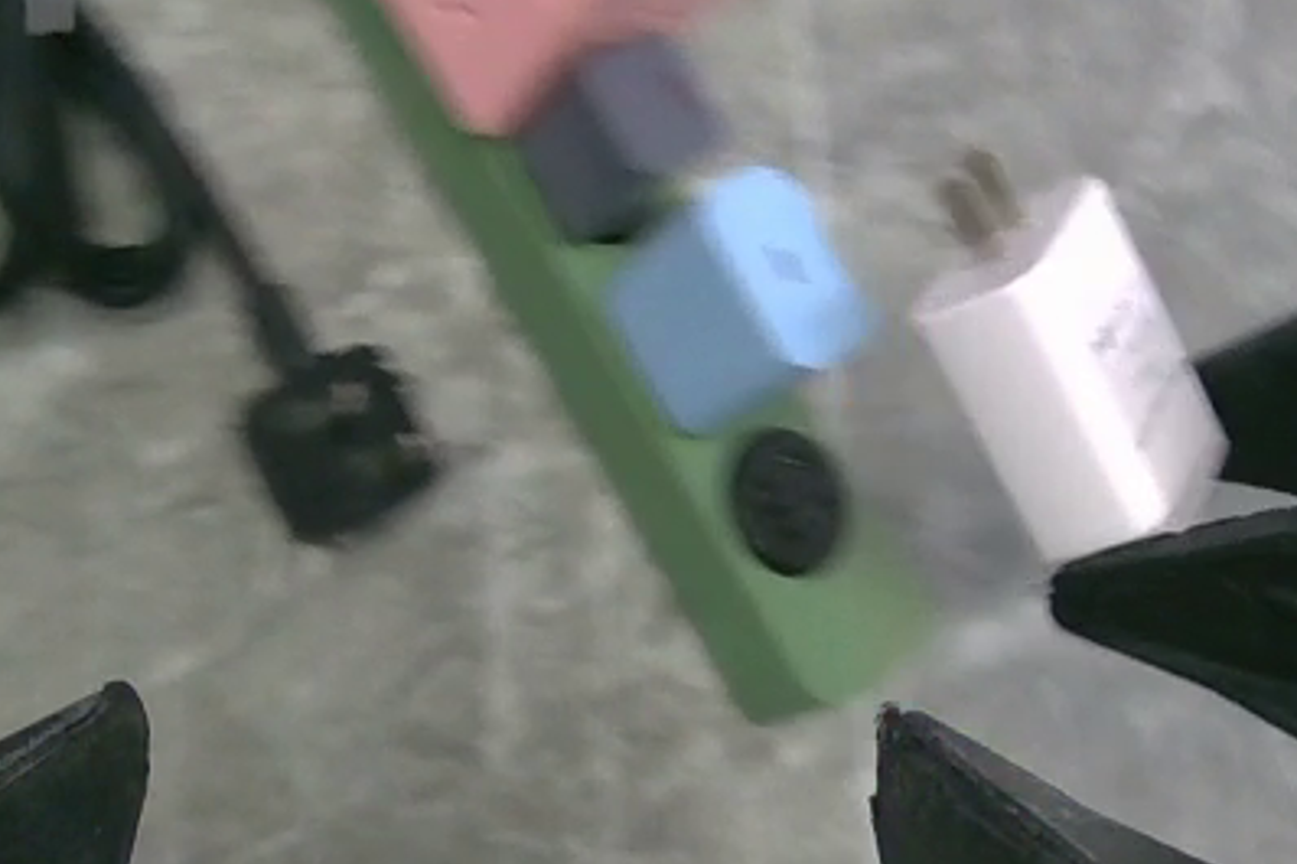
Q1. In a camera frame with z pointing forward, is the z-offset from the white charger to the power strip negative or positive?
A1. positive

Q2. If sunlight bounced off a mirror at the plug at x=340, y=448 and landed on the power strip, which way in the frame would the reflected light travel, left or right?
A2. right

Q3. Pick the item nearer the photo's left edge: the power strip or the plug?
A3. the plug

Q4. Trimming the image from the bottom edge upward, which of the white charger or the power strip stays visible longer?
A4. the white charger

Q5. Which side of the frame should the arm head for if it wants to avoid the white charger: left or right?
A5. left

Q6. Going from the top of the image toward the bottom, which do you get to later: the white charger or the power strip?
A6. the power strip

